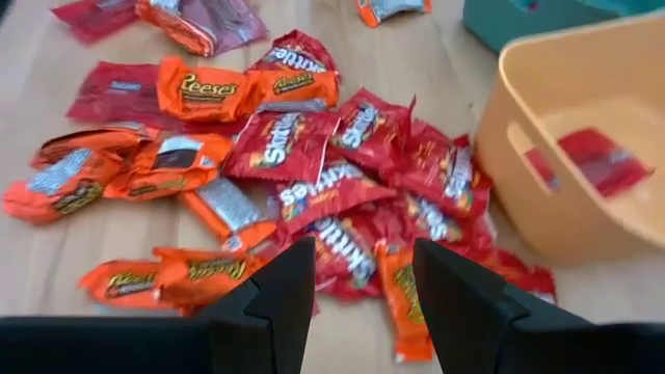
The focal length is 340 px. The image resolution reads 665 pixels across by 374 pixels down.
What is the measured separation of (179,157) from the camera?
21.6 centimetres

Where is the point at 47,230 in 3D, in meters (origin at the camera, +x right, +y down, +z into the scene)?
(-0.187, 0.027, 0.218)

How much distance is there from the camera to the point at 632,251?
0.552ft

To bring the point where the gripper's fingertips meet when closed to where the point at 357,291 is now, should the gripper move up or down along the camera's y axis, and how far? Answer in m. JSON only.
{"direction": "down", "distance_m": 0.042}

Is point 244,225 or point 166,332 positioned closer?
point 166,332

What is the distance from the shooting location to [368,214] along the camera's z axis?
0.22 m

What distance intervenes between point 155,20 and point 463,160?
0.30 metres

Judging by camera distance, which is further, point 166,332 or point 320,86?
point 320,86

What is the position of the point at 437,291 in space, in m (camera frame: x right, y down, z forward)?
(0.027, 0.026, 0.086)

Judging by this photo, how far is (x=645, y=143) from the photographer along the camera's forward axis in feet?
0.91

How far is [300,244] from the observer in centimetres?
9.6

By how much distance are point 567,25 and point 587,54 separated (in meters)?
0.03

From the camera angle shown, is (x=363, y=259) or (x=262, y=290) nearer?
(x=262, y=290)

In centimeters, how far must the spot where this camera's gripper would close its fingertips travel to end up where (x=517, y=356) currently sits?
5.8

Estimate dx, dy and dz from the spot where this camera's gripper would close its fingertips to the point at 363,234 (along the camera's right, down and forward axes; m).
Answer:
(0.008, 0.010, 0.105)

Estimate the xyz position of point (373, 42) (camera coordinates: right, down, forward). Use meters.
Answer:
(0.039, -0.144, 0.330)

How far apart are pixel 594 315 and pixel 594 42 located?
184mm

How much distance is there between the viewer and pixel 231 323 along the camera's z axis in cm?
4.0

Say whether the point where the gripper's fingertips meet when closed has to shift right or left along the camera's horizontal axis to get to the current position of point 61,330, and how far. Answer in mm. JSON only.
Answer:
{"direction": "left", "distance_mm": 39}

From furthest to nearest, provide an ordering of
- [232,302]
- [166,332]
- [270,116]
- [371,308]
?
[270,116], [371,308], [232,302], [166,332]

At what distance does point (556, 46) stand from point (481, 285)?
223mm

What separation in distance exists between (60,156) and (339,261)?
201 mm

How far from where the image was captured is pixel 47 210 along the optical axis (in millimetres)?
212

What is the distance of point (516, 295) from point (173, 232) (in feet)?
0.69

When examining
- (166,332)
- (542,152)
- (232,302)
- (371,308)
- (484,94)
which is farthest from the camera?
(484,94)

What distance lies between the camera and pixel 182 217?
227mm

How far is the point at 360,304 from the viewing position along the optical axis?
0.671 ft
